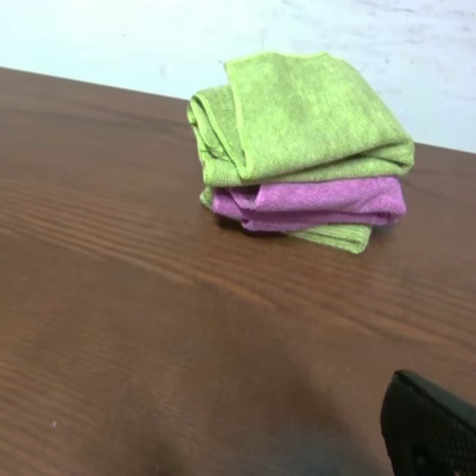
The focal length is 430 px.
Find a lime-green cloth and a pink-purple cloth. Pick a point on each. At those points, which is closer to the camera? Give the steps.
Lime-green cloth: pixel (345, 237), depth ≈ 36.1 cm
Pink-purple cloth: pixel (275, 206), depth ≈ 32.3 cm
Comparison: 32.3 < 36.1
Closer: pink-purple cloth
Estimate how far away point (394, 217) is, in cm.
35.1
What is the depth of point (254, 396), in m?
0.262
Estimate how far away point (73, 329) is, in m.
0.294
